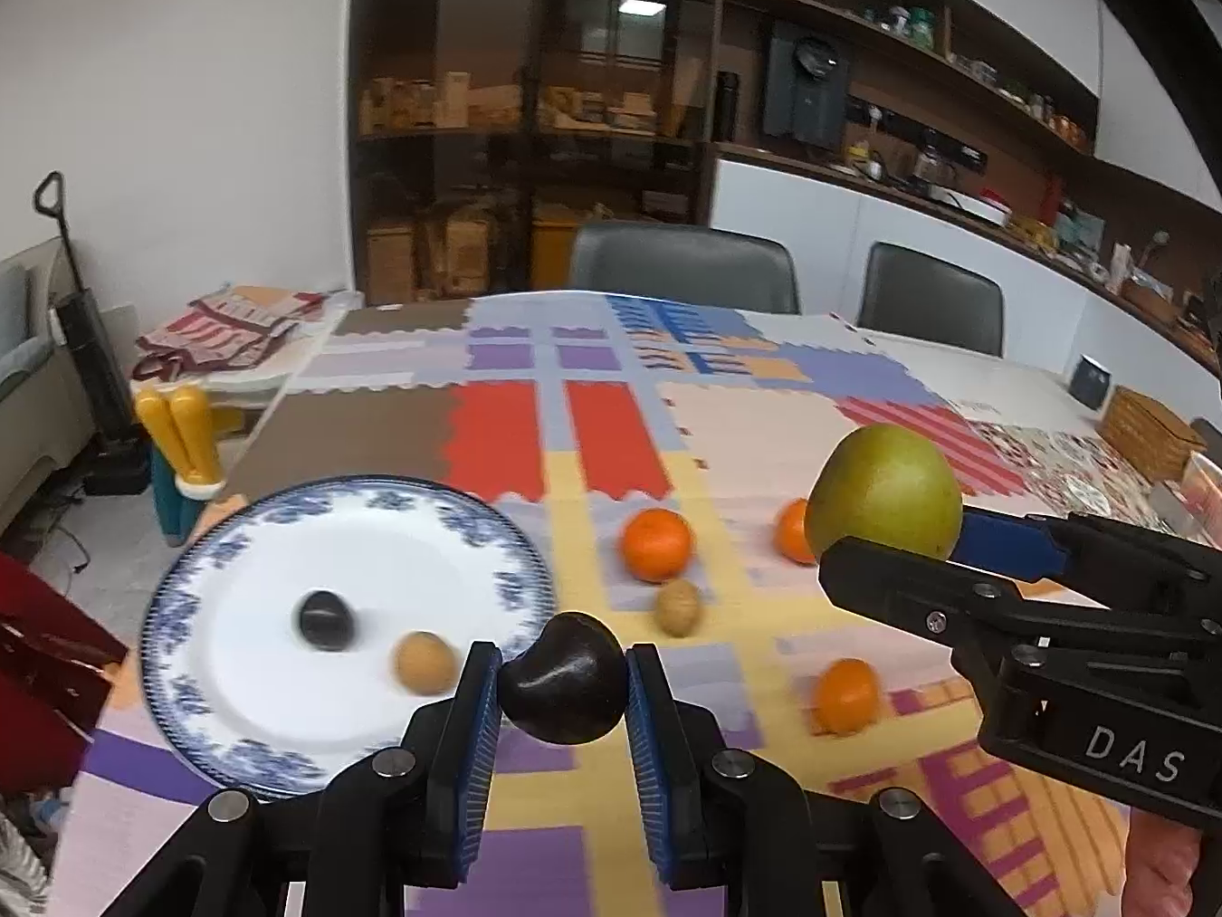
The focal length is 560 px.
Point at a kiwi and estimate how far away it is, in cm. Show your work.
Location: (676, 606)
Opposite edges: (674, 638), (683, 579)
Size in the image = √((683 - 674)² + (638 - 579)²) = 60 px
Real size ≈ 3.0 cm
Depth = focal length · real size / size in the image = 560 · 3.0 / 60 = 28.0 cm
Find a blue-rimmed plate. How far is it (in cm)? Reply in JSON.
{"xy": [188, 626], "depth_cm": 23.9}
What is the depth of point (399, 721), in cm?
22.1
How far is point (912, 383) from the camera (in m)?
0.59
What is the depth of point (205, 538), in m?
0.28
